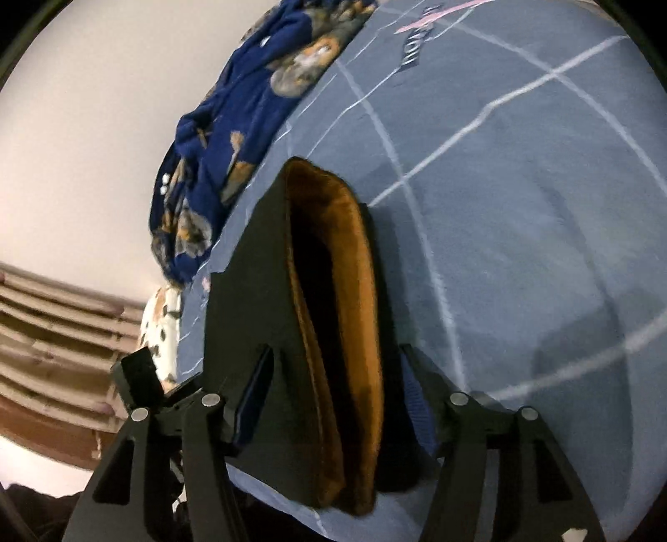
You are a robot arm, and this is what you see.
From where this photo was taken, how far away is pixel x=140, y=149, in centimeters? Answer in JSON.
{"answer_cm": 46.3}

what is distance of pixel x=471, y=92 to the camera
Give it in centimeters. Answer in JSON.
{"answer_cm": 10.5}

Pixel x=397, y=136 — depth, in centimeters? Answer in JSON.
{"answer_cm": 15.1}

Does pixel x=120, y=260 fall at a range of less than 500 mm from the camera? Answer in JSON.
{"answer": false}

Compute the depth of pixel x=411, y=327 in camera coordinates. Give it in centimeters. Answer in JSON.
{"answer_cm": 11.8}

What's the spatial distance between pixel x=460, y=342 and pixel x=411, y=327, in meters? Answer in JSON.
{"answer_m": 0.027}

